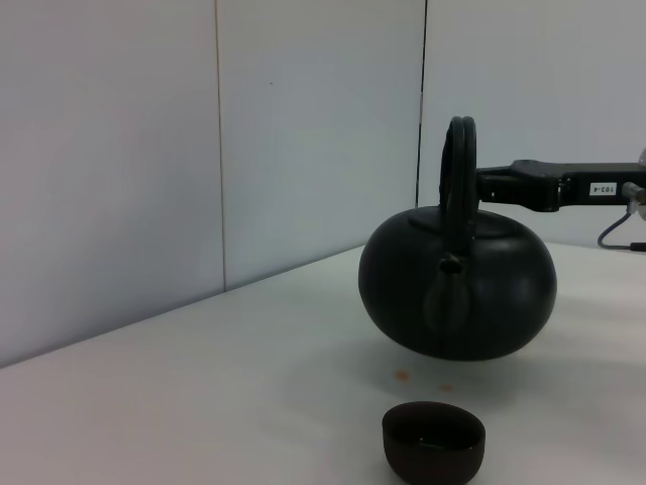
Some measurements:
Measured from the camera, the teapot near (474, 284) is 14.2 in away.
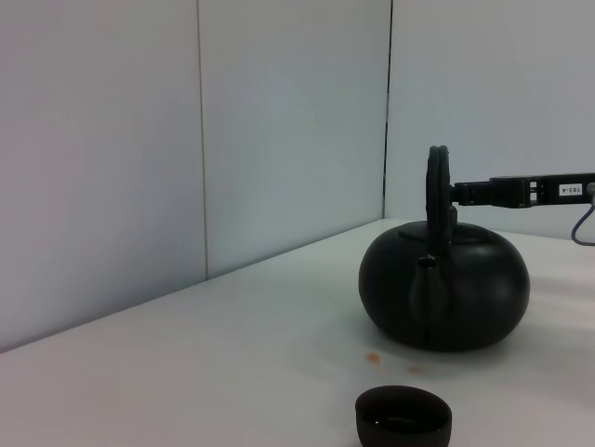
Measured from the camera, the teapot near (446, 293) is 15.9 in away.
